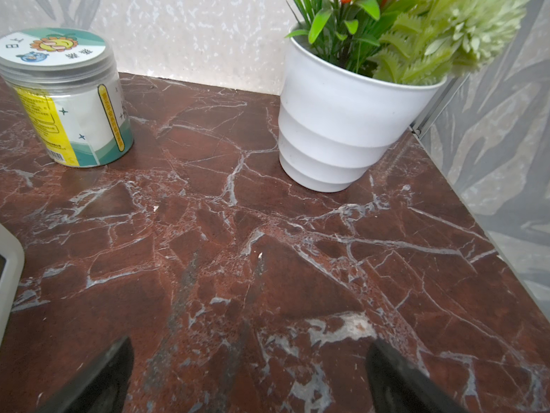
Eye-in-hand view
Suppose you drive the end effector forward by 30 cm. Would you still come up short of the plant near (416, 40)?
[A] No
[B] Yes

A

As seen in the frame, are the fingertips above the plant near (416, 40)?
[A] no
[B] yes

A

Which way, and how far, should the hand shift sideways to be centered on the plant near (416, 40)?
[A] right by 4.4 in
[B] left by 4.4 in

A

